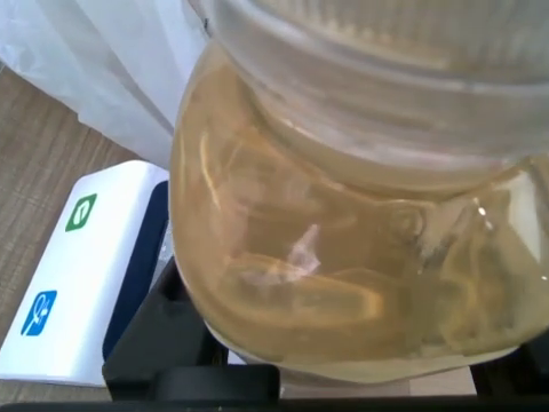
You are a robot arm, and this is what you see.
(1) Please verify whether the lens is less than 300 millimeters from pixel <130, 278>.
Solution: yes
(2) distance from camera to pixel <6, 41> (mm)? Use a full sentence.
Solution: From the viewpoint of this photo, pixel <6, 41> is 163 millimeters away.
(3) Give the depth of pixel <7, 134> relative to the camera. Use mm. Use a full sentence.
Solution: The distance between the lens and pixel <7, 134> is 180 millimeters.
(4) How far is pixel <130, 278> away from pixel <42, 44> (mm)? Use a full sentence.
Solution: The estimated distance from pixel <42, 44> to pixel <130, 278> is 108 millimeters.
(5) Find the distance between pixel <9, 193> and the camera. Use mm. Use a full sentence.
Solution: From the lens, pixel <9, 193> is about 176 millimeters away.
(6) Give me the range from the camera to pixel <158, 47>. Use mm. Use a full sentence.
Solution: Pixel <158, 47> is at a depth of 171 millimeters.
